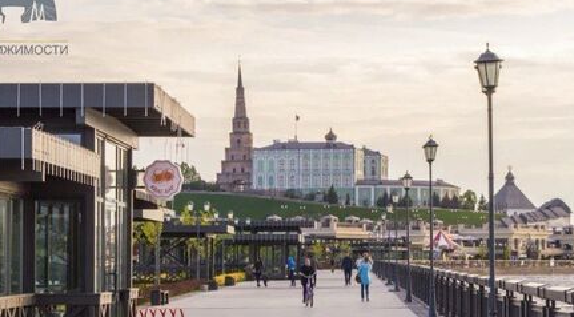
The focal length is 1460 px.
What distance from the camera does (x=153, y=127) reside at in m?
26.0

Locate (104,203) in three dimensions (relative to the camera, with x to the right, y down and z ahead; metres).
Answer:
(-2.99, 0.73, 23.87)

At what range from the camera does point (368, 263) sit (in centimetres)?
5256

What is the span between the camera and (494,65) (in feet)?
77.8

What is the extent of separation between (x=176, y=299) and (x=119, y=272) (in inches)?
1277

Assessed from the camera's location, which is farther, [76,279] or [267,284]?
[267,284]

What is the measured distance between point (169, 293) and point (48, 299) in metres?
36.9

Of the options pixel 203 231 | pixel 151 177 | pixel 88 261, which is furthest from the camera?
pixel 203 231

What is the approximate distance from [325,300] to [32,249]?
31.2 metres

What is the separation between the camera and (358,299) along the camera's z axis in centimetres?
5345

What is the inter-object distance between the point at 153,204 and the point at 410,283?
24254 millimetres

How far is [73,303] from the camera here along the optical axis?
22.7 m

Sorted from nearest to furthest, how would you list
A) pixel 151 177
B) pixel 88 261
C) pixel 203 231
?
pixel 88 261 → pixel 151 177 → pixel 203 231

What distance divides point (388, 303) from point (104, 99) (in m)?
28.4

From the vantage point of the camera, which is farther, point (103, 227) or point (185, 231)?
point (185, 231)

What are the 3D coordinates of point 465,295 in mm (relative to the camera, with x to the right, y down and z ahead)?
(3904, 2987, 31766)

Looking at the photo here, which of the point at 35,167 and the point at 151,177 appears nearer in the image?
the point at 35,167

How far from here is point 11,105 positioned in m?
21.7

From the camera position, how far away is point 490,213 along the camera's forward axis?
22.3 metres

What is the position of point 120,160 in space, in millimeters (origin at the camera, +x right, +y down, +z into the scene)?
(-2915, 35, 25529)

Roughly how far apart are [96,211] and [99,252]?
75cm

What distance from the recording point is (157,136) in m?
27.6

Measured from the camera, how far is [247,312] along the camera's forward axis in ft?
142
